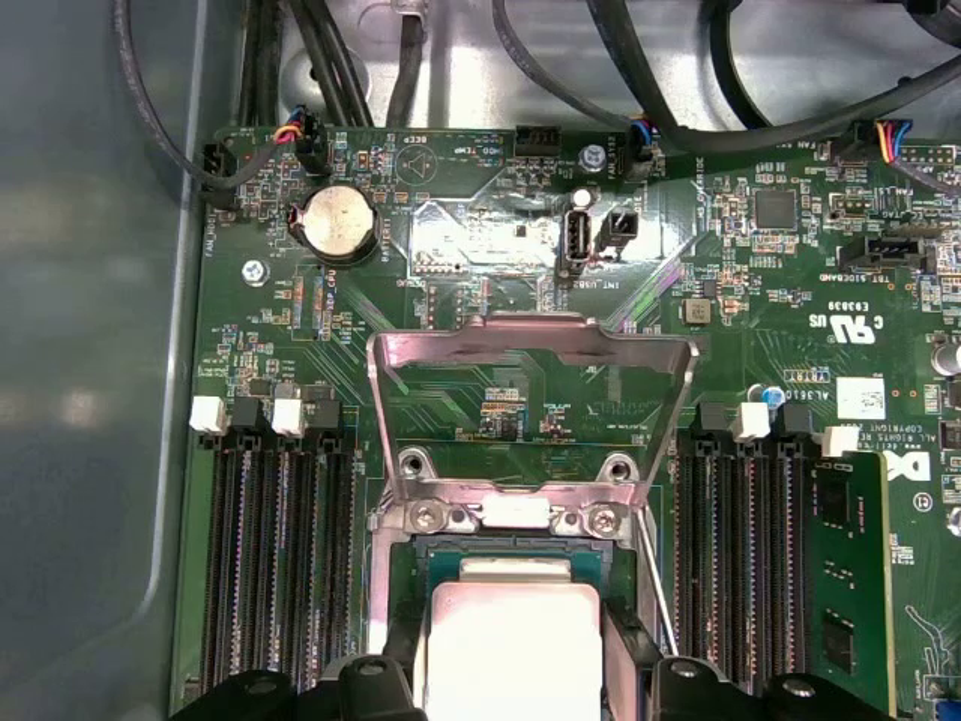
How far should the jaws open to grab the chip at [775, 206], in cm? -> 1.1 cm.
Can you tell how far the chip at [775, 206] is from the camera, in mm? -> 167 mm.
